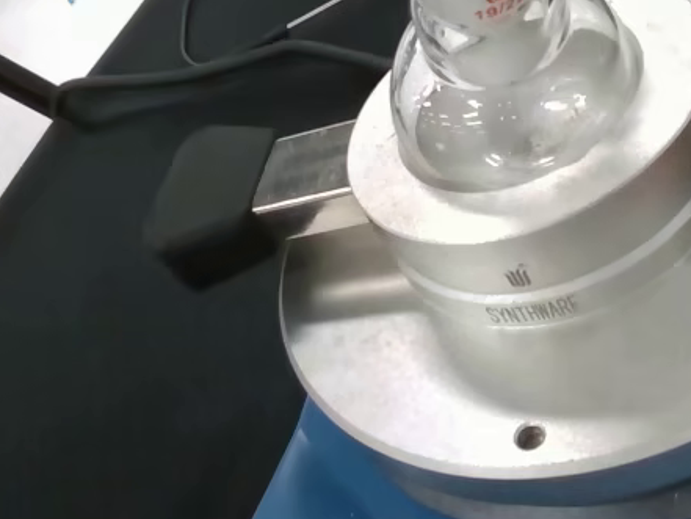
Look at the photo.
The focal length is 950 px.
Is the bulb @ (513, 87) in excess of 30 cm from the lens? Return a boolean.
false
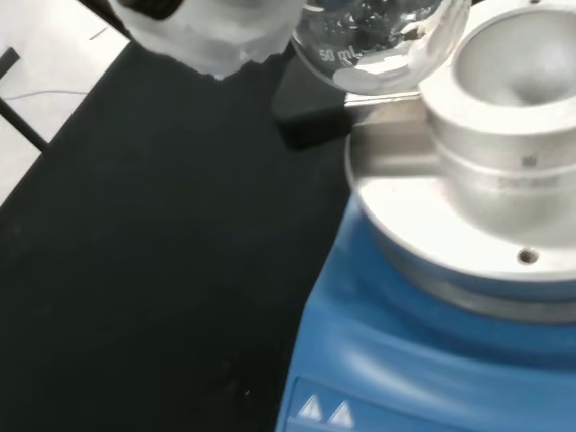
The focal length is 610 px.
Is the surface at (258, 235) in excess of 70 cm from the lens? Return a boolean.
false
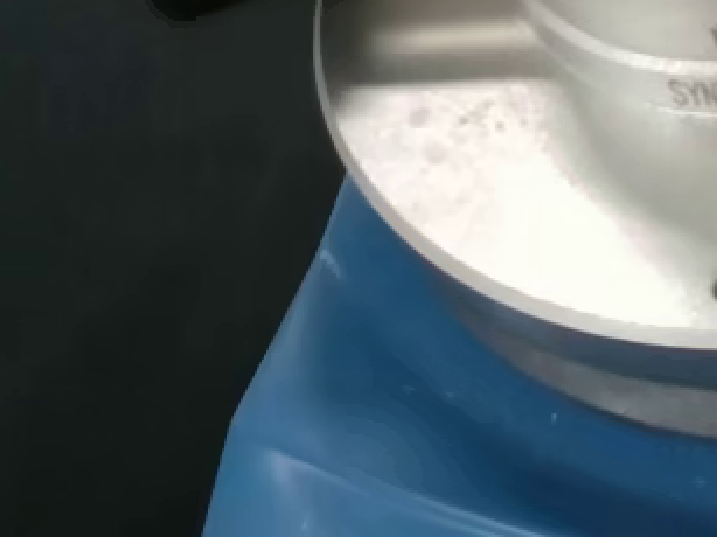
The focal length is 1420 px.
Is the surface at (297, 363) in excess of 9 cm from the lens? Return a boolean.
true
